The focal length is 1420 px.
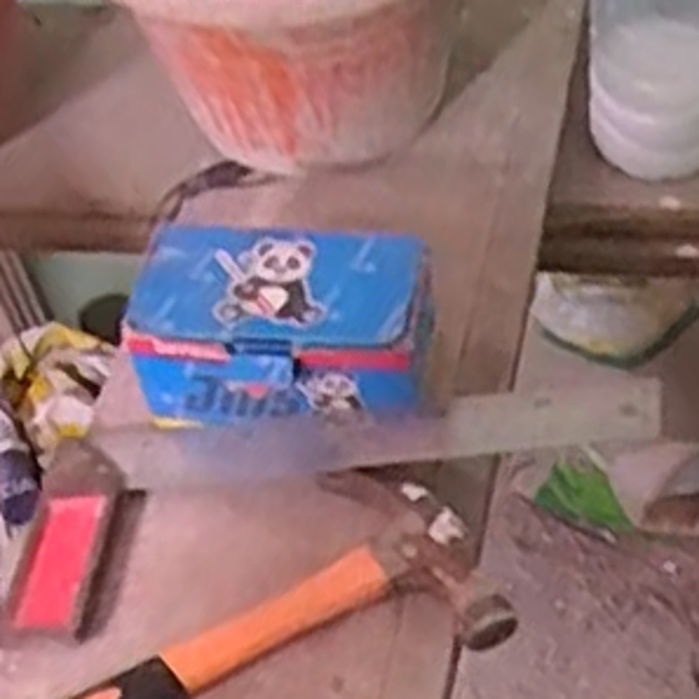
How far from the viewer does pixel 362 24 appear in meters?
0.737

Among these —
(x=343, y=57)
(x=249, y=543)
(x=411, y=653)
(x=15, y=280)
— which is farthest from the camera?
(x=15, y=280)

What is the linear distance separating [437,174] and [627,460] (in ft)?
2.595

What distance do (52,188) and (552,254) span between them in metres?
0.367

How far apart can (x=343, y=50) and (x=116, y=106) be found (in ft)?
1.061

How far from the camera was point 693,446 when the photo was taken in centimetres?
154.6

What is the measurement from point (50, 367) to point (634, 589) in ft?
2.226

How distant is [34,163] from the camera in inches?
38.83

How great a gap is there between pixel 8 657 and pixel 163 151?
20.50 inches

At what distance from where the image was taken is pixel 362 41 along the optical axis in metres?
0.747

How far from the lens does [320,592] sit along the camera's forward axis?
63.6 centimetres

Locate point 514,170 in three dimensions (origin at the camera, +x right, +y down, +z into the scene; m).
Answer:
(0.097, -0.105, 0.833)

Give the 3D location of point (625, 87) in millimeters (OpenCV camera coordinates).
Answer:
(159, -150, 816)

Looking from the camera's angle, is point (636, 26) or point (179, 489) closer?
point (179, 489)

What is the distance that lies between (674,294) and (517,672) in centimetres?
43.6

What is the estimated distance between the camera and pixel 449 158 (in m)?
0.846

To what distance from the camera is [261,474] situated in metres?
0.693

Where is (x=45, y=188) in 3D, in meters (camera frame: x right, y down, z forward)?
(-0.207, -0.110, 1.009)

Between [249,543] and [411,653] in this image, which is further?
[249,543]

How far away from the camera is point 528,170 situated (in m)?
0.824

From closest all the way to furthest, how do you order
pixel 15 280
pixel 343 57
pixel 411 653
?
1. pixel 411 653
2. pixel 343 57
3. pixel 15 280

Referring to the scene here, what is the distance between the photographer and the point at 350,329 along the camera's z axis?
2.147 ft
